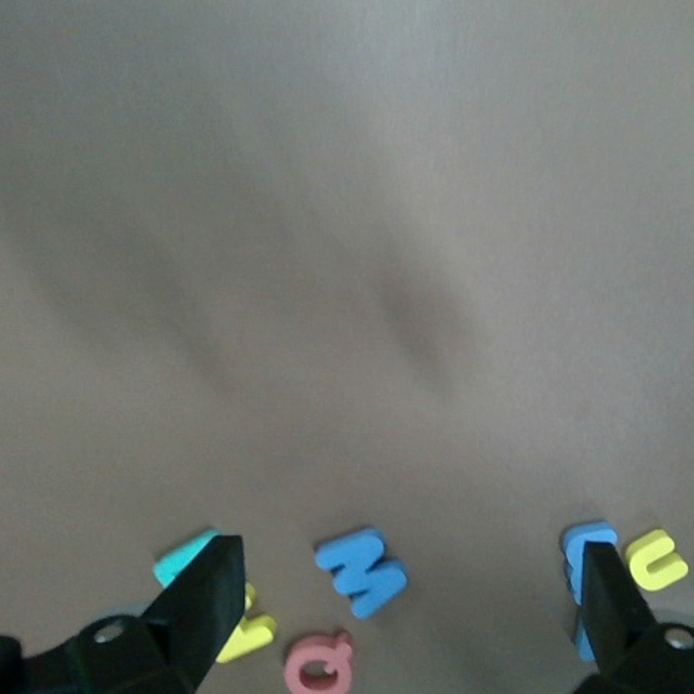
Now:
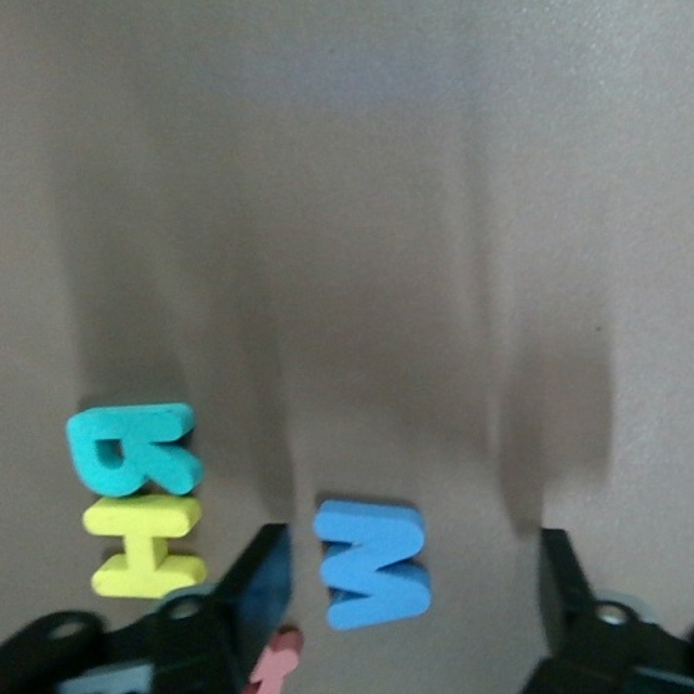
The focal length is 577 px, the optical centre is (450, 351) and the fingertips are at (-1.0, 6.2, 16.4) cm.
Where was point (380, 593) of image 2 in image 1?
[375, 585]
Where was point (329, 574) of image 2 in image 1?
[340, 587]
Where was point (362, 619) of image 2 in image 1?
[373, 605]
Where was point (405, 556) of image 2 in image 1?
[379, 556]
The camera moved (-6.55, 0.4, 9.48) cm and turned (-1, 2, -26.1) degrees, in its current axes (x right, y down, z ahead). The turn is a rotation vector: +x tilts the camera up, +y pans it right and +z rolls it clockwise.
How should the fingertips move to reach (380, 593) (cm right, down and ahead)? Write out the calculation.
Match in image 1: (375, 585)
Lens distortion: small
Corrected for the turn = (375, 585) rotated by (1, -2, 26.1) degrees = (262, 514)
Disparity in x = 262 - 380 = -118 px
Pixels from centre = 262 - 450 = -188 px
Depth = (focal length * move right - pixels from centre * move ahead) / disparity = (577 * (-6.55) - (-188) * 9.48) / (-118) = (-3779.35 - (-1782.24)) / (-118) = -1997.11 / (-118) = 16.9 cm
Right of the camera = (x - centre x) * depth / focal length = (380 - 450) * 16.9 / 577 = -2.1 cm
Down from the camera = (y - centre y) * depth / focal length = (593 - 351) * 16.9 / 577 = 7.1 cm
From the fingertips = (right, down, depth) - fingertips = (-2.1, 7.1, 16.9) - (-1.0, 6.2, 16.4) = (-1.1, 0.9, 0.5) cm
Would closing now pinch that exact spot? yes
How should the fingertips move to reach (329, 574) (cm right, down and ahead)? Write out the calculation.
Match in image 1: (340, 587)
Lens distortion: small
Corrected for the turn = (340, 587) rotated by (1, -2, 26.1) degrees = (229, 501)
Disparity in x = 229 - 329 = -100 px
Pixels from centre = 229 - 450 = -221 px
Depth = (focal length * move right - pixels from centre * move ahead) / disparity = (577 * (-6.55) - (-221) * 9.48) / (-100) = (-3779.35 - (-2095.08)) / (-100) = -1684.27 / (-100) = 16.8 cm
Right of the camera = (x - centre x) * depth / focal length = (329 - 450) * 16.8 / 577 = -3.5 cm
Down from the camera = (y - centre y) * depth / focal length = (574 - 351) * 16.8 / 577 = 6.5 cm
From the fingertips = (right, down, depth) - fingertips = (-3.5, 6.5, 16.8) - (-1.0, 6.2, 16.4) = (-2.5, 0.3, 0.4) cm
Would closing now pinch that exact spot? maybe
